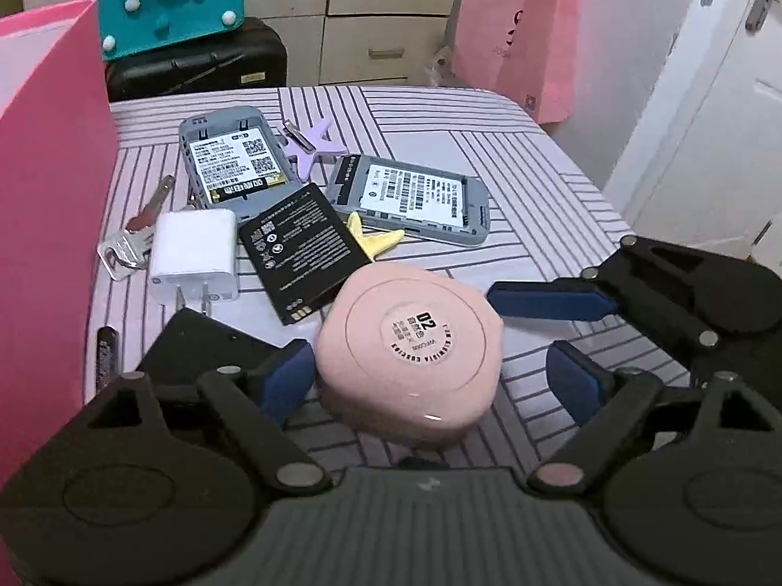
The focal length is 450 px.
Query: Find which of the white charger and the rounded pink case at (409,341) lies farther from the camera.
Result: The white charger lies farther out.
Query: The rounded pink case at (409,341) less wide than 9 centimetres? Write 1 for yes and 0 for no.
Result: 1
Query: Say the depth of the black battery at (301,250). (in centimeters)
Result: Roughly 20.4 centimetres from the viewpoint.
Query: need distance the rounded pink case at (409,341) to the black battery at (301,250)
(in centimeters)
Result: My estimate is 7.9 centimetres.
